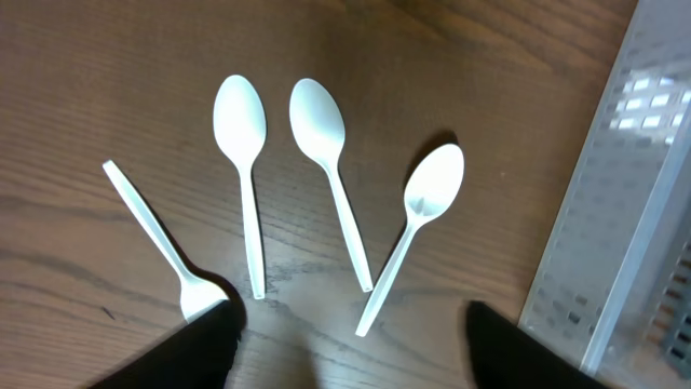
Which one's nearer, the point at [604, 344] or the point at [401, 174]?

the point at [604, 344]

distance from camera to the point at [353, 153]?

around 26 centimetres

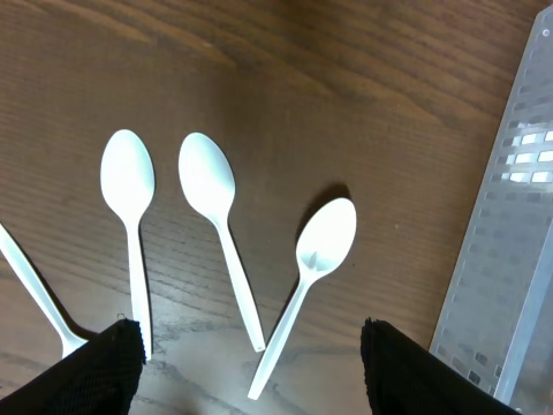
distance from camera to the point at [391, 226]?

around 29 centimetres

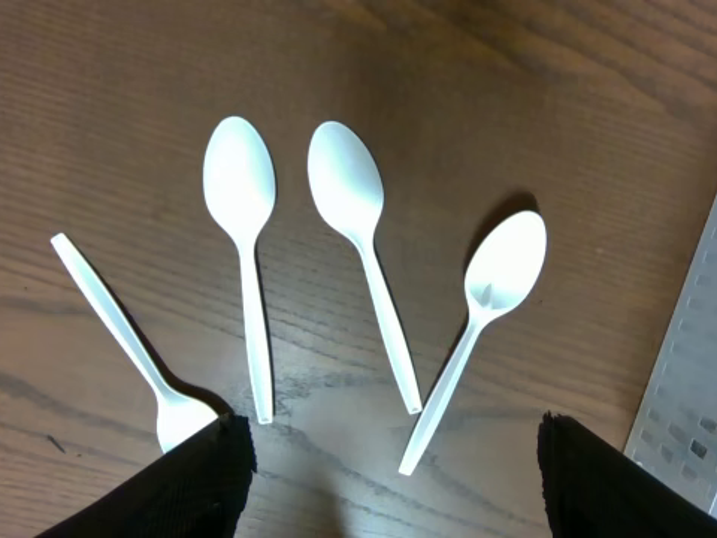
distance from camera to the point at [169, 296]?

around 27 centimetres

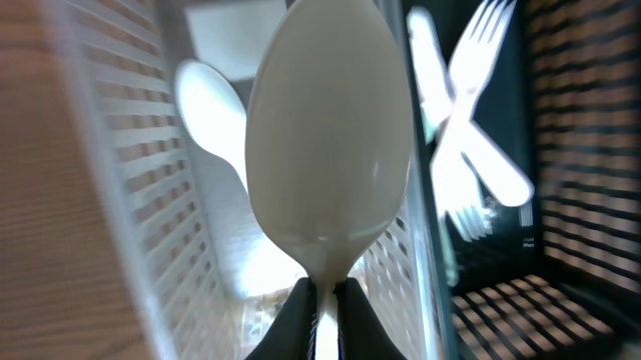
distance from camera to the point at [57, 297]?

around 22 centimetres

